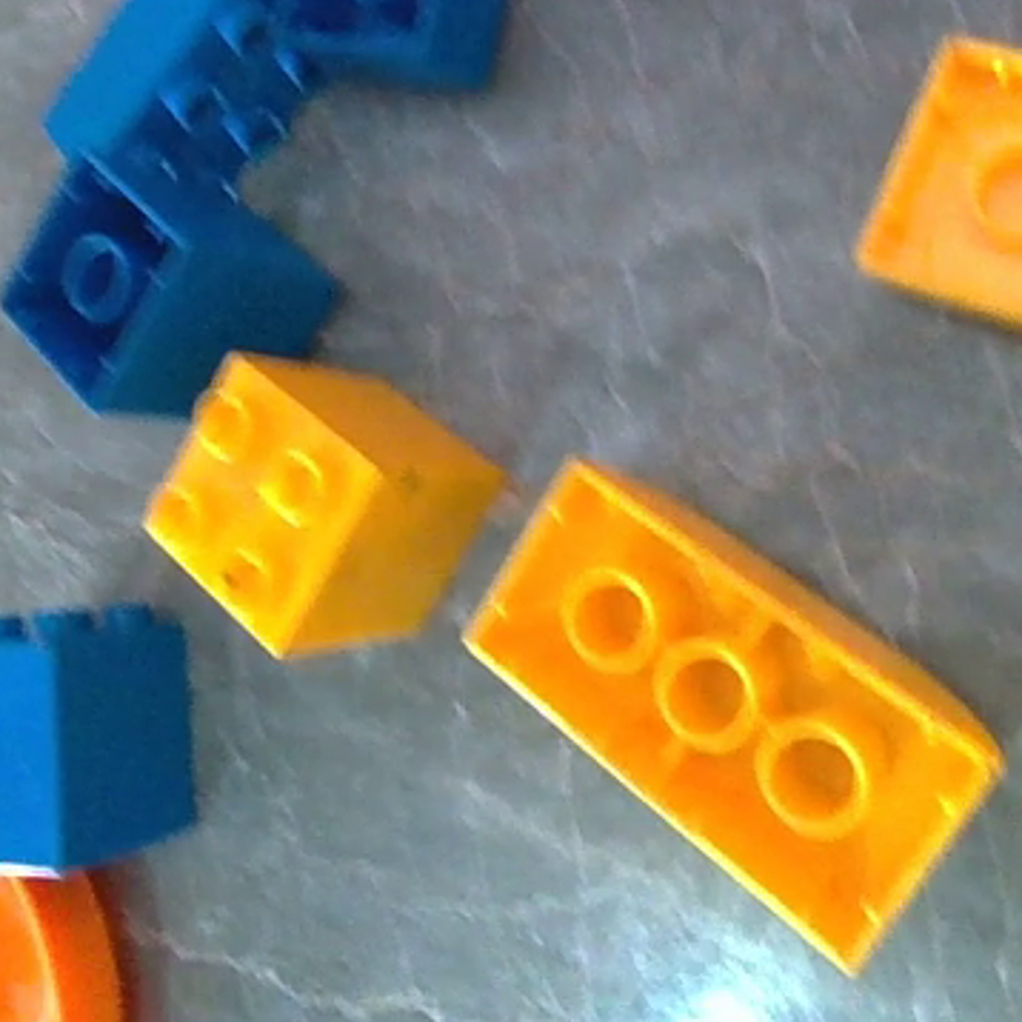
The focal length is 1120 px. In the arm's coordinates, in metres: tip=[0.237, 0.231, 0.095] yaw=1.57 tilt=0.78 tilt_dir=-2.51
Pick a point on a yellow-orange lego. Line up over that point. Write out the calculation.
Yellow-orange lego: at (746, 706)
Spot straight below the gripper: (726, 714)
Gap right in the image: about 0.001 m
Gap up in the image: about 0.000 m
Image right, in the arm's axes = (cos(yaw), sin(yaw)) = (cos(1.57), sin(1.57)) = (0.001, 1.000)
Image up, in the arm's axes = (-sin(yaw), cos(yaw)) = (-1.000, 0.001)
Move = gap right * image right + gap up * image up = 0.001 * (0.001, 1.000) + 0.000 * (-1.000, 0.001) = (0.000, 0.001) m
Goal = tip + move = (0.237, 0.231) + (0.000, 0.001) = (0.237, 0.232) m
Distance to move = sqrt(0.000^2 + 0.001^2) = 0.001 m
Already lined up (within 0.02 m)? 0.001 < 0.02, so yes
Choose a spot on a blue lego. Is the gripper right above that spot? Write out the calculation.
Blue lego: at (61, 706)
Spot straight below the gripper: (726, 714)
Gap right in the image: about -0.113 m
Gap up in the image: about -0.005 m
Image right, in the arm's axes = (cos(yaw), sin(yaw)) = (cos(1.57), sin(1.57)) = (0.001, 1.000)
Image up, in the arm's axes = (-sin(yaw), cos(yaw)) = (-1.000, 0.001)
Move = gap right * image right + gap up * image up = -0.113 * (0.001, 1.000) + (-0.005) * (-1.000, 0.001) = (0.005, -0.113) m
Goal = tip + move = (0.237, 0.231) + (0.005, -0.113) = (0.242, 0.118) m
Distance to move = sqrt(0.005^2 + (-0.113)^2) = 0.113 m
Lined up (within 0.02 m)? 0.113 >= 0.02, so no
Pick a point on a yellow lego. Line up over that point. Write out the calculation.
Yellow lego: at (321, 503)
Spot straight below the gripper: (726, 714)
Gap right in the image: about -0.049 m
Gap up in the image: about 0.027 m
Image right, in the arm's axes = (cos(yaw), sin(yaw)) = (cos(1.57), sin(1.57)) = (0.001, 1.000)
Image up, in the arm's axes = (-sin(yaw), cos(yaw)) = (-1.000, 0.001)
Move = gap right * image right + gap up * image up = -0.049 * (0.001, 1.000) + 0.027 * (-1.000, 0.001) = (-0.027, -0.049) m
Goal = tip + move = (0.237, 0.231) + (-0.027, -0.049) = (0.210, 0.182) m
Distance to move = sqrt((-0.027)^2 + (-0.049)^2) = 0.056 m
Already lined up (within 0.02 m)? 0.056 >= 0.02, so no
